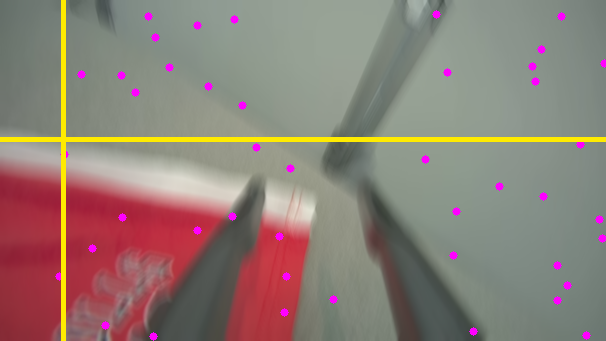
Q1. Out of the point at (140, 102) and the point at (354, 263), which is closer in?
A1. The point at (354, 263)

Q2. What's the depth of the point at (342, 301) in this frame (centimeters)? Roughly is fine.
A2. 16cm

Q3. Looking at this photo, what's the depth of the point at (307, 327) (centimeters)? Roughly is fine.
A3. 15cm

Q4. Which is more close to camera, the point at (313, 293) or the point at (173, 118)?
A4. The point at (313, 293)

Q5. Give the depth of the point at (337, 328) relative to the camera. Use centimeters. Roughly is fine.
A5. 15cm

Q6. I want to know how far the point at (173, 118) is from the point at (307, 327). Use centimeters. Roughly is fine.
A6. 23cm

